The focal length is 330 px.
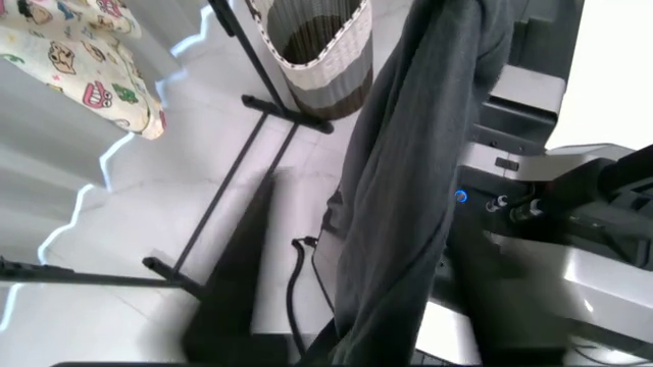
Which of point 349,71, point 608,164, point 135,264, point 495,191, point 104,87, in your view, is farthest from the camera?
point 135,264

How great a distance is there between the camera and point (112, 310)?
1151mm

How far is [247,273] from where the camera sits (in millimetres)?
1106

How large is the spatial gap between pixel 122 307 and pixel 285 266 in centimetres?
60.1

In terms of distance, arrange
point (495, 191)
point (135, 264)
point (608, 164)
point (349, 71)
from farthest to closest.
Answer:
1. point (135, 264)
2. point (349, 71)
3. point (495, 191)
4. point (608, 164)

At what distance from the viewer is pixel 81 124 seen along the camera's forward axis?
122.7 cm

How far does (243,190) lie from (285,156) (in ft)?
0.65

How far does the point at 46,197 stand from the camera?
1.21m

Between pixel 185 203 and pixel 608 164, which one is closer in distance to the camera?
pixel 608 164

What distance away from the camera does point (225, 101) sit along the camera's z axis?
136.4 centimetres

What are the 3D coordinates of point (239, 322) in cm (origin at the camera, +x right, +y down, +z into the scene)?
(-27.2, 44.0, 105.7)

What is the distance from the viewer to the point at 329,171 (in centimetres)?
117.9

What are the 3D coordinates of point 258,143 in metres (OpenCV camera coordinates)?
(-0.250, -0.162, 1.267)

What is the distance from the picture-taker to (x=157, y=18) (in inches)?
52.87

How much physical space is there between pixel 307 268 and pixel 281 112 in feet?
1.91

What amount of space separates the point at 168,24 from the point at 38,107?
59.7cm

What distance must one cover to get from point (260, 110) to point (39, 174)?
2.686 ft

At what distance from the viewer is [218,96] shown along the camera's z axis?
138.1 centimetres

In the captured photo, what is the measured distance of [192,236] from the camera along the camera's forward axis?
119.1 centimetres

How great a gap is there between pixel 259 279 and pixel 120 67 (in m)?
0.73

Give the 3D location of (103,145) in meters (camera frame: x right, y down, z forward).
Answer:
(-0.900, -0.165, 1.338)

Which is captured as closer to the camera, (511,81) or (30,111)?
(511,81)

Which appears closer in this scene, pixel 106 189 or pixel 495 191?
pixel 495 191
